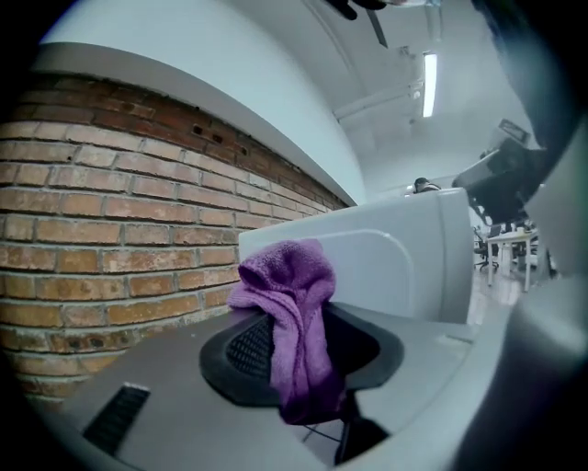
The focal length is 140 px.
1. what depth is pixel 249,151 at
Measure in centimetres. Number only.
52.2
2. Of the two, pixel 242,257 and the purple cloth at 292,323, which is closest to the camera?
purple cloth at 292,323
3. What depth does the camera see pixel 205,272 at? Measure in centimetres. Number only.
33.9
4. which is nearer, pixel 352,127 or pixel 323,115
pixel 323,115
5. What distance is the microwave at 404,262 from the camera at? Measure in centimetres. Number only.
9.5
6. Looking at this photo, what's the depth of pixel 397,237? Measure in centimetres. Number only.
9.9
